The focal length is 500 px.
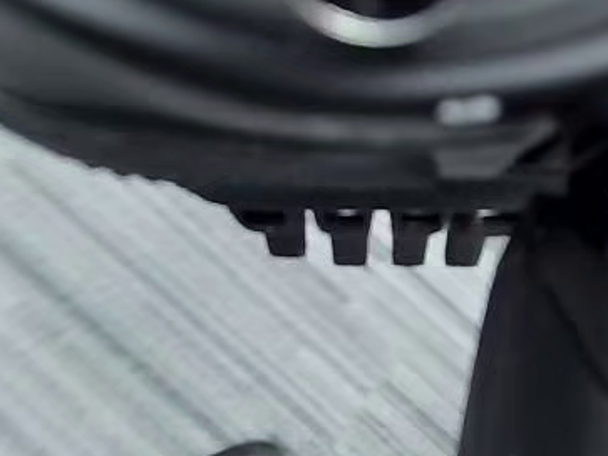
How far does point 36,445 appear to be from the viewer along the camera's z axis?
45.0 centimetres

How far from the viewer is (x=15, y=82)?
0.051 m

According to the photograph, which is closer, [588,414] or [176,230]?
[588,414]

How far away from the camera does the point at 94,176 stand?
0.530m

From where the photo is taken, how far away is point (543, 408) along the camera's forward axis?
0.045 m

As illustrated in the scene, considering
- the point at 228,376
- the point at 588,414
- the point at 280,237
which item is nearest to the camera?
the point at 588,414

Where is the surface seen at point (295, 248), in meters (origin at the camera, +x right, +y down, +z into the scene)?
(-0.002, 0.007, 0.155)

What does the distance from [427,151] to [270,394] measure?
1.538 ft

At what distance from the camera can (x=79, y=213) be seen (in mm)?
516

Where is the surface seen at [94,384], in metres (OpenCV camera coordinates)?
(-0.185, 0.143, 0.470)

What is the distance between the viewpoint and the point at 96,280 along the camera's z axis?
1.636ft

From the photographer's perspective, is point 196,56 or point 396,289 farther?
point 396,289

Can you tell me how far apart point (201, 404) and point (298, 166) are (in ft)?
1.520

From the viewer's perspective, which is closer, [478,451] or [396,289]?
[478,451]

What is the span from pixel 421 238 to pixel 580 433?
0.069m

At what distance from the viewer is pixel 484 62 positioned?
44mm

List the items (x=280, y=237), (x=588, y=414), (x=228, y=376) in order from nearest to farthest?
(x=588, y=414) → (x=280, y=237) → (x=228, y=376)

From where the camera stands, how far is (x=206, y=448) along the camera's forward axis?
463mm

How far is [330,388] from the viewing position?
49.2cm

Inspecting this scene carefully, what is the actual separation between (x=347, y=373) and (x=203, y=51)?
1.590 feet

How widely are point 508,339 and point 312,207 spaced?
0.114 feet

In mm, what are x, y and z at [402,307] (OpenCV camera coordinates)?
(107, 90, 527)

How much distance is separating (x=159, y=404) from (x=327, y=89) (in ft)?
1.567
